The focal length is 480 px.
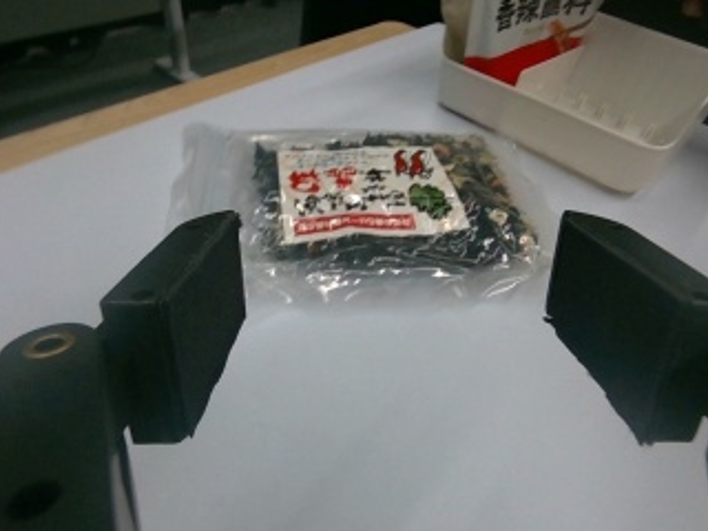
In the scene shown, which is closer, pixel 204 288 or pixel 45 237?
pixel 204 288

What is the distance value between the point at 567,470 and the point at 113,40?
2.321 meters

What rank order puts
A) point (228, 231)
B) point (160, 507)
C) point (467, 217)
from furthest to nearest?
point (467, 217), point (160, 507), point (228, 231)

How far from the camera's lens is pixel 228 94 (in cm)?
46.0

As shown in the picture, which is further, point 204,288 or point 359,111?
point 359,111

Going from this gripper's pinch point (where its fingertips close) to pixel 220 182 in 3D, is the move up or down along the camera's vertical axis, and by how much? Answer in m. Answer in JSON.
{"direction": "up", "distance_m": 0.053}

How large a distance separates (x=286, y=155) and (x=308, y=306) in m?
0.132

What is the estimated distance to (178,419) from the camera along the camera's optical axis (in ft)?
0.256

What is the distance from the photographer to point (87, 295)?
0.277 metres

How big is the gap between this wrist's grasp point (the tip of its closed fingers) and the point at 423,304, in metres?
0.194

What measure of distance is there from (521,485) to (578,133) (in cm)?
29.3

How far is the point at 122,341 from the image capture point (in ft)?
0.243

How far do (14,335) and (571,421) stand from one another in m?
0.296

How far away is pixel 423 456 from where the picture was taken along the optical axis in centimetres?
22.9

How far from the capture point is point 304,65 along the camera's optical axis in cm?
54.2

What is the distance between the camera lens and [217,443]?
224 mm

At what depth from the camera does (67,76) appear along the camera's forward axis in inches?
69.21

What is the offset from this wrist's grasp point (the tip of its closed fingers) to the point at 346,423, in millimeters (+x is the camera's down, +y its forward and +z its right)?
(83, 130, -11)

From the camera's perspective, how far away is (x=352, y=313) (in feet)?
0.942

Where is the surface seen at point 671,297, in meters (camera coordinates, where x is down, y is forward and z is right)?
(0.005, 0.073, 0.049)

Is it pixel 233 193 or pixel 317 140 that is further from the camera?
pixel 317 140

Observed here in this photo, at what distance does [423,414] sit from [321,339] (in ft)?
0.227

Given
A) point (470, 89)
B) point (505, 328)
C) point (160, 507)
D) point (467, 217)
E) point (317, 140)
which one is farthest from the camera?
point (470, 89)

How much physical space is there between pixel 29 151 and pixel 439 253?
1.092ft

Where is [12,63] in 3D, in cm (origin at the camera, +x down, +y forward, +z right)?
(-73.9, 177.2, -124.5)

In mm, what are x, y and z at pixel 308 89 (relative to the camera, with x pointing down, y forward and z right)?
(-177, 484, -45)

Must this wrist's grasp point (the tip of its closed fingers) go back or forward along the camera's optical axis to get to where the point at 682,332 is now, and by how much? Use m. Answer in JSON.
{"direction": "back", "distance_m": 0.036}
